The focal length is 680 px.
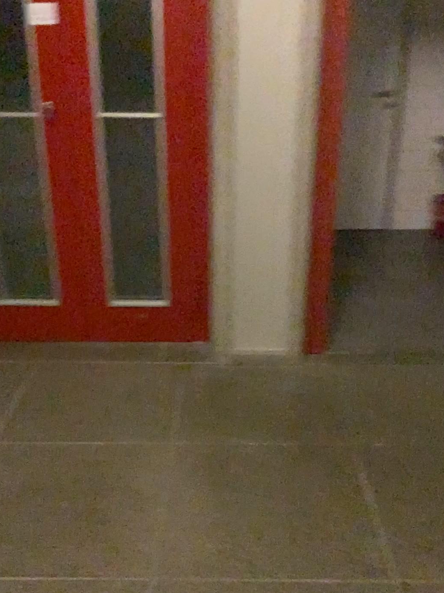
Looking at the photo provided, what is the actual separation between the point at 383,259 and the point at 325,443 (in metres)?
2.39

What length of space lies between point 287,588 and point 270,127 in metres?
1.77

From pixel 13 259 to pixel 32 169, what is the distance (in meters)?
0.45

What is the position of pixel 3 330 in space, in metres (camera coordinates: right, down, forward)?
(-1.07, 0.17, 3.33)

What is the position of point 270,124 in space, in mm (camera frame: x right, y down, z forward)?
(198, -696, 2799)

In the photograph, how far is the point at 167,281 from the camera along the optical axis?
3297 millimetres

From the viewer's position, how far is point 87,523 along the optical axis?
6.77ft

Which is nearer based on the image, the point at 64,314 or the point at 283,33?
the point at 283,33

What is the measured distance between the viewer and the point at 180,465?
237cm

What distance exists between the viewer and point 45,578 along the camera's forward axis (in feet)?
6.07

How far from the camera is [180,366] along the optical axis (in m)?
3.09

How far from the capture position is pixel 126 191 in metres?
3.15

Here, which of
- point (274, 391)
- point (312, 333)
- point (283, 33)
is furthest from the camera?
point (312, 333)

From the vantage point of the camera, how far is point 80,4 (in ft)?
9.43

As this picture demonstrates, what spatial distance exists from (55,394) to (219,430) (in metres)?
0.73

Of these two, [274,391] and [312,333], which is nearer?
[274,391]

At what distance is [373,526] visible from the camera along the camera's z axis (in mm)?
2056

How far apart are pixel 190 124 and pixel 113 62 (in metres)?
0.42

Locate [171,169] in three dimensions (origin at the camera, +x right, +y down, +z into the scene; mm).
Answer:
(-229, -570, 3097)

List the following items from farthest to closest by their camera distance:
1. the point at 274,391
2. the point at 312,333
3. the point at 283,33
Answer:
the point at 312,333, the point at 274,391, the point at 283,33

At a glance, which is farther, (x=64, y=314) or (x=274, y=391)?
(x=64, y=314)

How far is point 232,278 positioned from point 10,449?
1.18 m

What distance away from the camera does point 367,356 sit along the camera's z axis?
318cm
